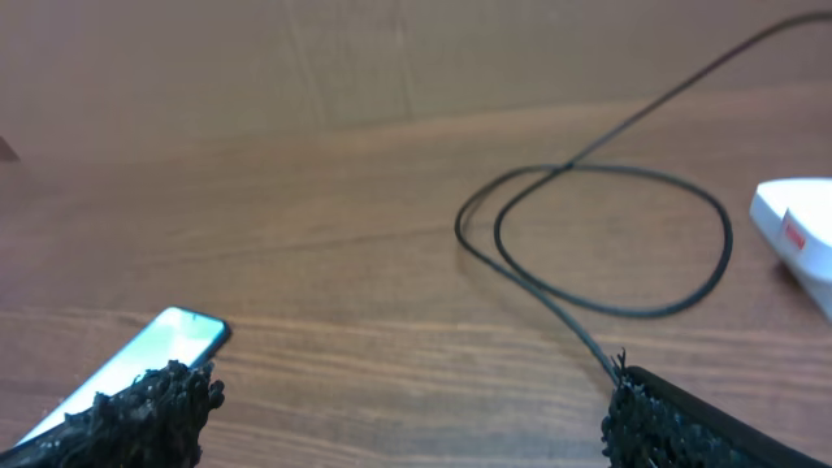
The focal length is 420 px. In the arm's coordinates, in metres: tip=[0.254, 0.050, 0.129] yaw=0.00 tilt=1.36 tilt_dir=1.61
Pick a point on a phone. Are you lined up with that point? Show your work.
Phone: pixel (183, 337)
Where the gripper would land if lowered straight down: below the picture
Offset right in the picture ≈ -0.202 m
Offset up in the picture ≈ 0.153 m
Picture right, in the arm's axes = (cos(yaw), sin(yaw)) = (cos(0.00), sin(0.00)) = (1.000, 0.000)
Picture up, in the arm's axes = (-sin(yaw), cos(yaw)) = (0.000, 1.000)
Move = offset right * picture right + offset up * picture up = -0.202 * (1.000, 0.000) + 0.153 * (0.000, 1.000) = (-0.202, 0.153) m
New position = tip + move = (0.254, 0.050) + (-0.202, 0.153) = (0.052, 0.203) m
Distance to move = sqrt((-0.202)^2 + 0.153^2) = 0.253 m
Lined up (within 0.02 m)? 0.253 >= 0.02, so no
